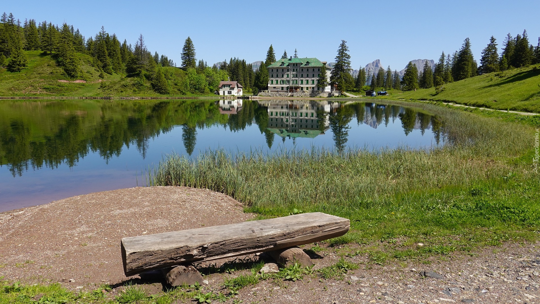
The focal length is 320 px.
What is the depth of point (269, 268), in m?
5.840
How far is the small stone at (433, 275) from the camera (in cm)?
516.4
